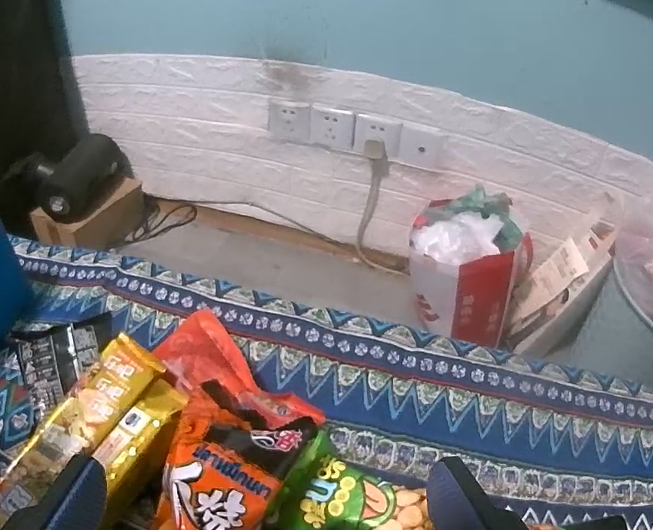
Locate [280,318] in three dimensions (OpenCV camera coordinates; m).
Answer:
(-0.039, 0.045, 0.390)

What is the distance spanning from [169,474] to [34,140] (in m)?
0.96

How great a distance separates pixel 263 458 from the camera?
23.4 cm

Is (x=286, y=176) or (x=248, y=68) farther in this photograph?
(x=286, y=176)

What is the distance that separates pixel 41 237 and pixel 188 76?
0.51 m

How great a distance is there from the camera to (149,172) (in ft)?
3.54

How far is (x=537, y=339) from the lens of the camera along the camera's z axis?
80.1 centimetres

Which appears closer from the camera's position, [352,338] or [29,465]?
[29,465]

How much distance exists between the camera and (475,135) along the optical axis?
2.543ft

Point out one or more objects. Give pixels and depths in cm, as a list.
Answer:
- orange bag [204,516]: 22.0 cm

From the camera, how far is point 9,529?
0.06 meters

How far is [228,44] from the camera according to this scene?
2.668ft

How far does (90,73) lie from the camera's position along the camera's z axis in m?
0.93

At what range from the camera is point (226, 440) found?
0.783 ft

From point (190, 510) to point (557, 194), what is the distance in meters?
0.80

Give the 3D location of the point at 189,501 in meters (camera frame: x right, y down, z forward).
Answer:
(-0.072, 0.127, 0.219)

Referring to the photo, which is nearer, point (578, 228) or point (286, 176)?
point (578, 228)

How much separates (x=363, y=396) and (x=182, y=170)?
33.36 inches
